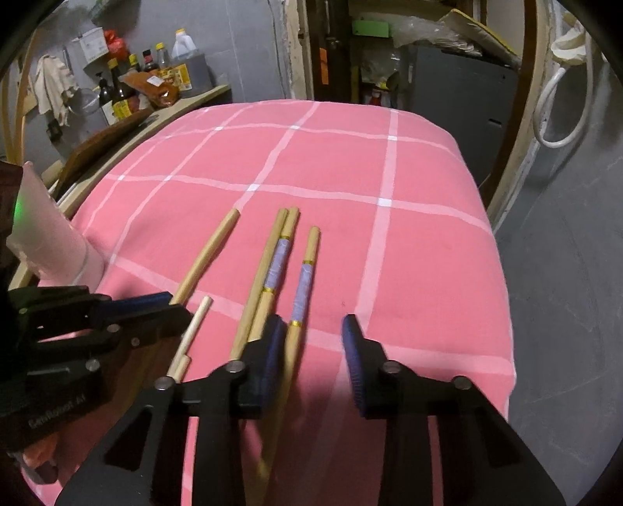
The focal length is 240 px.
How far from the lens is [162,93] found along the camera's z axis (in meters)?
0.498

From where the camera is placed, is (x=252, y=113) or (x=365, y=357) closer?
(x=365, y=357)

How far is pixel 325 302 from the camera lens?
0.130m

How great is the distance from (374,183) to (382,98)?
157.6 cm

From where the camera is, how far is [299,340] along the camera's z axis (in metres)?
0.117

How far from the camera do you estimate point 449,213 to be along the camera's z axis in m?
0.154

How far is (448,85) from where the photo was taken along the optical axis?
630 mm

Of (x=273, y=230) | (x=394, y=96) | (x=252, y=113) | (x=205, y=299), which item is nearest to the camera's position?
(x=205, y=299)

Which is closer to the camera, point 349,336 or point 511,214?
point 349,336

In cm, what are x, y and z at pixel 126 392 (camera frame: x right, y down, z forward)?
(-11.2, 8.2, 9.8)

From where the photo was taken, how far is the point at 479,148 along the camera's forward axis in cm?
78.8

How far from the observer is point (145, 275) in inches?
5.88

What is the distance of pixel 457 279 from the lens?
127 millimetres

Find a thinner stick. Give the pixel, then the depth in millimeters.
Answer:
[197, 319], 125 millimeters

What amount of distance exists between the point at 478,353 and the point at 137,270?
0.779 feet

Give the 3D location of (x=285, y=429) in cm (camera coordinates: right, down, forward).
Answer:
(-1.1, 8.0, 9.2)

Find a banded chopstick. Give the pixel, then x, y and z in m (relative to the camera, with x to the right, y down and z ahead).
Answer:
(302, 288), at (-0.004, 0.015, 0.130)

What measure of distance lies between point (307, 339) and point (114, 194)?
0.940 ft

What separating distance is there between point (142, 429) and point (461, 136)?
3.876 ft
